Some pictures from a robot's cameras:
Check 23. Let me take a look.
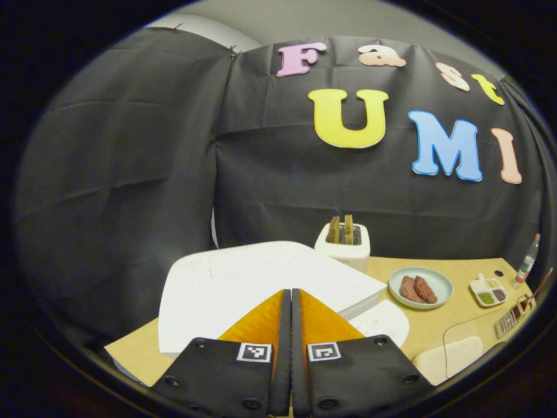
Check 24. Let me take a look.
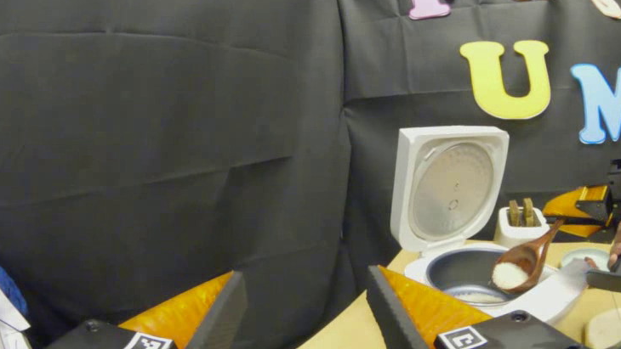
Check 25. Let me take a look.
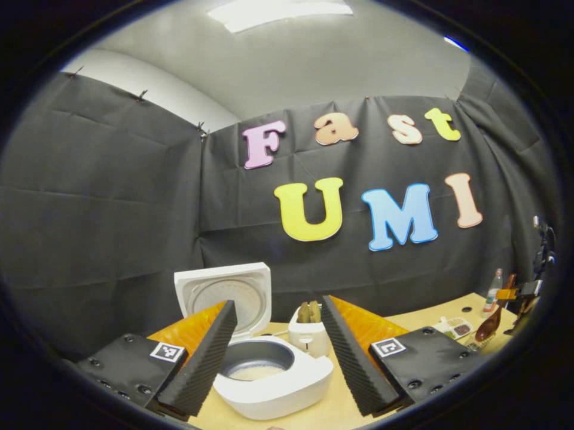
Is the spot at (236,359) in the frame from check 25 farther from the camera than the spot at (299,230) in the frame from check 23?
Nope.

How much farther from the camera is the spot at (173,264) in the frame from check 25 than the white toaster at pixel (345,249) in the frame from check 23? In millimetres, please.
502

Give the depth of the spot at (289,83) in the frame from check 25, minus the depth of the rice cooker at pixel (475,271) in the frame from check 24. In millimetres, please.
1723

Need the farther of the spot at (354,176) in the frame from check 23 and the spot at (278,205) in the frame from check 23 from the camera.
spot at (278,205) in the frame from check 23

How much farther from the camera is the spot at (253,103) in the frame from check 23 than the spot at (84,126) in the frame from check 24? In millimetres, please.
403

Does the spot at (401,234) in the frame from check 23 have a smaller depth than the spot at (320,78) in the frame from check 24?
Yep.

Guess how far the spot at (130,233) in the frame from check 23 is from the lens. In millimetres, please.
626

